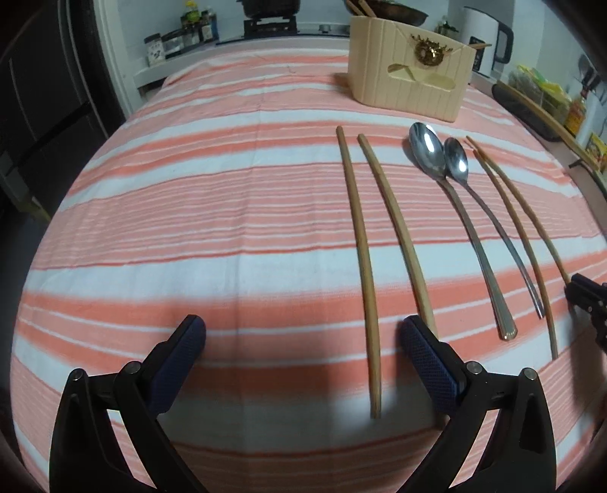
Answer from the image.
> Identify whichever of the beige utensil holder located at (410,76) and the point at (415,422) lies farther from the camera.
The beige utensil holder located at (410,76)
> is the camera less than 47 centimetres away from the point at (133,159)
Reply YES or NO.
YES
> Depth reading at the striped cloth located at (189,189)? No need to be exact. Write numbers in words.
Seventeen centimetres
